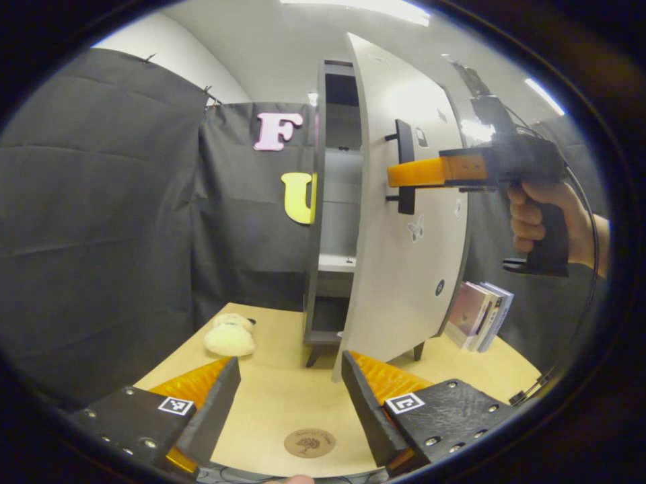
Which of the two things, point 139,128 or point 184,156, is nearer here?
point 139,128

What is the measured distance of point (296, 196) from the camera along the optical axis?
3.409 ft

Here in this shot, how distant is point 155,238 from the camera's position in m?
0.738

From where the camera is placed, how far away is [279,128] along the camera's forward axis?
1.054 meters

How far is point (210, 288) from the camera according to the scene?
39.50 inches

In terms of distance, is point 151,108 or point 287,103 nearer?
point 151,108

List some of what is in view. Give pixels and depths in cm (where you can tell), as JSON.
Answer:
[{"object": "cabinet door", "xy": [401, 222]}, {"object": "plush toy", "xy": [230, 336], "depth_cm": 49.8}, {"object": "round coaster", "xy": [309, 443]}]

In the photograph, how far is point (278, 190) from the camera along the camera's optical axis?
3.407ft

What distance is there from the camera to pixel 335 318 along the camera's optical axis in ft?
1.965

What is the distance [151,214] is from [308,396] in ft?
3.211

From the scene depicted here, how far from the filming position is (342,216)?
2.370 ft

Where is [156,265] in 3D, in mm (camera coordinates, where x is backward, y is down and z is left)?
(-746, 123, 736)

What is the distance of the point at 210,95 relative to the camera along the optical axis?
954mm

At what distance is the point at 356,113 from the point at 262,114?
0.673 meters

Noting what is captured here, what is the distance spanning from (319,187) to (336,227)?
341 mm

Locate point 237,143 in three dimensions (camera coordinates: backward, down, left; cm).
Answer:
(-100.7, -62.8, 44.9)

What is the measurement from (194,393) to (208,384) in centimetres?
1.4
